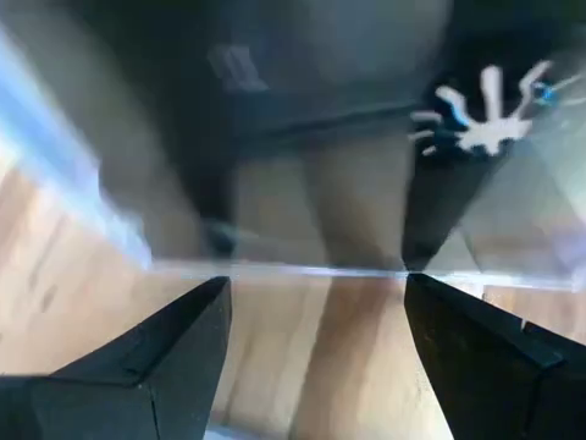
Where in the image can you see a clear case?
[300, 264]

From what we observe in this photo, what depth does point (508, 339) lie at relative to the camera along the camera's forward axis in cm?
6.8

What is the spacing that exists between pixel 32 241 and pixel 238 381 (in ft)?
0.22

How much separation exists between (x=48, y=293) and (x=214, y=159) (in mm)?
70

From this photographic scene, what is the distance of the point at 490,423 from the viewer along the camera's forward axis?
70 millimetres

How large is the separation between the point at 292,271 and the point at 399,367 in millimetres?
39

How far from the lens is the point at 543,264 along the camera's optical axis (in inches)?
4.22

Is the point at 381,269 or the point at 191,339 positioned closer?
the point at 191,339

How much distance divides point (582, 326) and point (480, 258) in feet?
0.14

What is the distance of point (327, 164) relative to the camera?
0.07m

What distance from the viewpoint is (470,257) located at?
0.337 feet

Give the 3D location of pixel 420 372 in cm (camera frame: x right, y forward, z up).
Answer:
(3.5, 10.8, -4.1)

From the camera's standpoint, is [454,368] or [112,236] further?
[112,236]

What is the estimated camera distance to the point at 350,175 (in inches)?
2.77

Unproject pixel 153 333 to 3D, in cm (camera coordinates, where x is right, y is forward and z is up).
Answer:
(-2.5, 7.1, -2.0)

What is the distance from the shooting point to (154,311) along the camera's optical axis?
0.347ft

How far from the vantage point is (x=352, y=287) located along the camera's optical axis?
110 mm
